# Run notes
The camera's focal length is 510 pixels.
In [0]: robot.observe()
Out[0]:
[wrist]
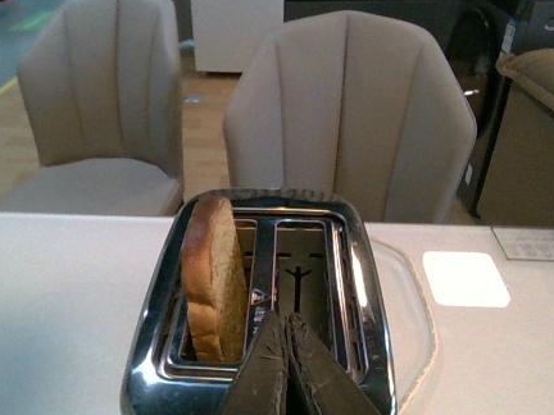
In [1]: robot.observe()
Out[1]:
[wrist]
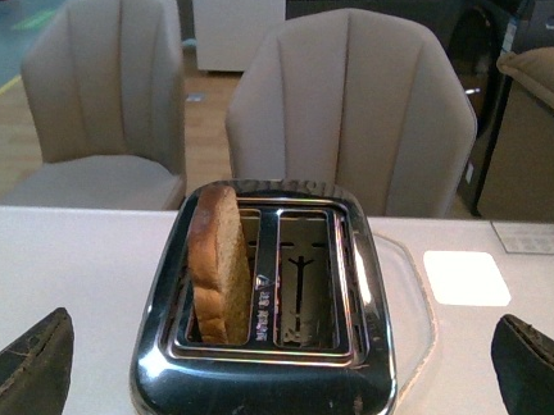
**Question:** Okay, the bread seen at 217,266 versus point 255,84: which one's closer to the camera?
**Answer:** Should be the bread seen at 217,266.

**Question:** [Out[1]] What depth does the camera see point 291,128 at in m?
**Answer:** About 1.099 m from the camera.

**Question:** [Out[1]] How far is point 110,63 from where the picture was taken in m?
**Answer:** Roughly 1.375 m.

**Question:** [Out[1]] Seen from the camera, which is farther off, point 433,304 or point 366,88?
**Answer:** Point 366,88 sits farther back.

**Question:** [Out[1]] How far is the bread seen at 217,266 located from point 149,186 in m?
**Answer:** Around 1.082 m, point to point.

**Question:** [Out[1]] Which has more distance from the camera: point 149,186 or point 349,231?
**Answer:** Point 149,186.

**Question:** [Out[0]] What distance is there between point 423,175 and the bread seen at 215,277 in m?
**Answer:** Around 0.844 m.

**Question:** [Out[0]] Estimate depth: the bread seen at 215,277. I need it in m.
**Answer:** 0.316 m.

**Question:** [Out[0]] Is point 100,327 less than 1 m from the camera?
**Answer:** yep

